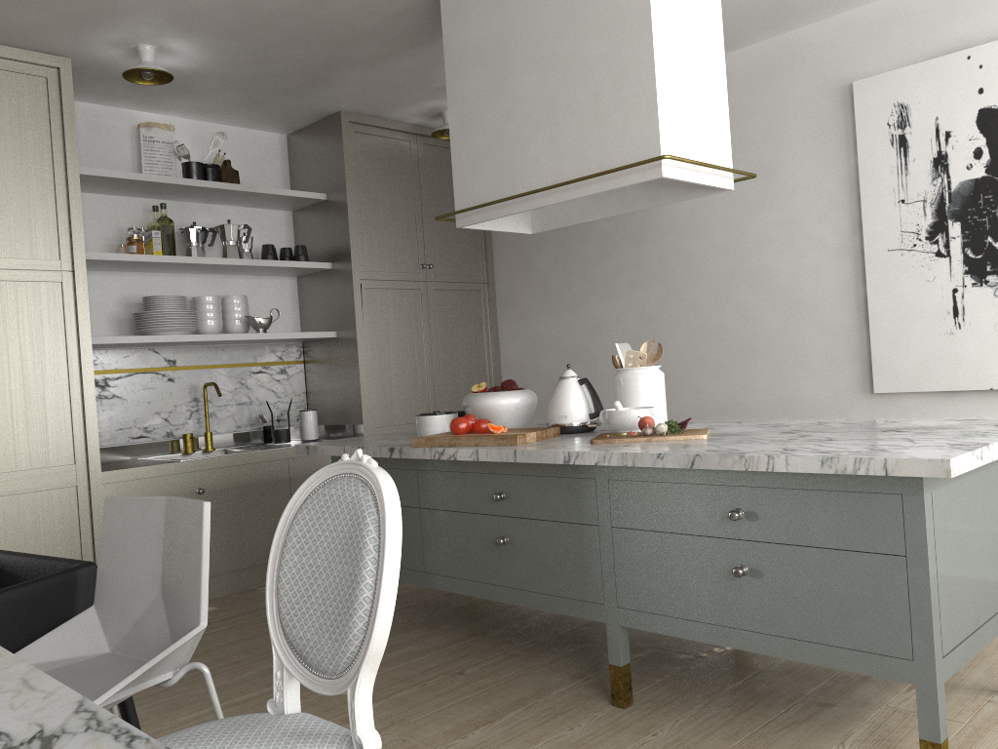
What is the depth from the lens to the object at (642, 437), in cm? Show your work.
Opposite edges: (591, 439), (708, 433)
Real size parallel to the image plane ≈ 34.8 cm
Apparent size = √((708 - 591)² + (439 - 433)²) = 117 px
Focal length ≈ 860 px
Distance from the camera = focal length × real size / apparent size = 860 × 34.8 / 117 = 255.8 cm
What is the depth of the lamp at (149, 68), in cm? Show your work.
Opposite edges: (122, 75), (172, 75)
Real size parallel to the image plane ≈ 20.7 cm
Apparent size = 172 - 122 = 50 px
Distance from the camera = focal length × real size / apparent size = 860 × 20.7 / 50 = 356.0 cm
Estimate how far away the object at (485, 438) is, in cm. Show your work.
Opposite edges: (411, 442), (560, 434)
Real size parallel to the image plane ≈ 49.1 cm
Apparent size = √((560 - 411)² + (442 - 434)²) = 149 px
Distance from the camera = focal length × real size / apparent size = 860 × 49.1 / 149 = 283.4 cm
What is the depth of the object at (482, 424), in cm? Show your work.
Opposite edges: (449, 430), (507, 428)
Real size parallel to the image plane ≈ 18.9 cm
Apparent size = √((507 - 449)² + (430 - 428)²) = 58 px
Distance from the camera = focal length × real size / apparent size = 860 × 18.9 / 58 = 280.2 cm
